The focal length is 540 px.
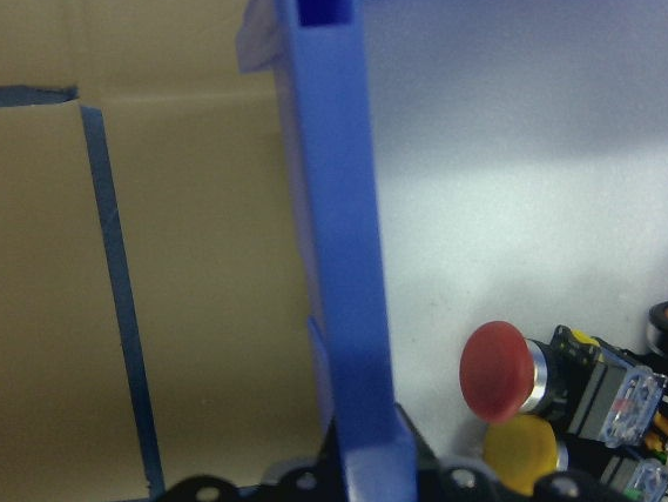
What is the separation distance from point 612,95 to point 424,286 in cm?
13.7

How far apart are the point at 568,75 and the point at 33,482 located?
1.210 ft

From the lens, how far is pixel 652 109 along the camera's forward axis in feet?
0.931

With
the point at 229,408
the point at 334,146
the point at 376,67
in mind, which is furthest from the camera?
the point at 229,408

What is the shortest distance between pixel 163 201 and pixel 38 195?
63 millimetres

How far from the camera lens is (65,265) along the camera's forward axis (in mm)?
286

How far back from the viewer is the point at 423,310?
11.26 inches

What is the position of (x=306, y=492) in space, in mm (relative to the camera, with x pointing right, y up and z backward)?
(-6, -50, -114)

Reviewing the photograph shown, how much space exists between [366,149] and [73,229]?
0.231 metres

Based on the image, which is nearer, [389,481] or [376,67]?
[389,481]

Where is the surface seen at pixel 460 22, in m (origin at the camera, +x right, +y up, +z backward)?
(0.059, 0.106, -0.251)

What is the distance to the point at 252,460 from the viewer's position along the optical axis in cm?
32.5

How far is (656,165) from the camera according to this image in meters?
0.293

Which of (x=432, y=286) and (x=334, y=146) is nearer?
(x=334, y=146)

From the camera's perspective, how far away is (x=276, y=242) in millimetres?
293

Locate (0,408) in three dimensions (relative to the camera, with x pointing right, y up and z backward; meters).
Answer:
(-0.185, -0.088, -0.302)

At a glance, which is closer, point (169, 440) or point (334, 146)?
point (334, 146)

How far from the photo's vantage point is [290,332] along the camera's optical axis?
1.008 feet

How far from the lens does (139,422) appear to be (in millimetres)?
312

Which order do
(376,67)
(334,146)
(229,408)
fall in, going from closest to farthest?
(334,146) → (376,67) → (229,408)

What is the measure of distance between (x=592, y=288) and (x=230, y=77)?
22.7 centimetres

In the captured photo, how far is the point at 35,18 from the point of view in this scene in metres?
0.255

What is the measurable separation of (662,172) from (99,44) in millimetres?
301
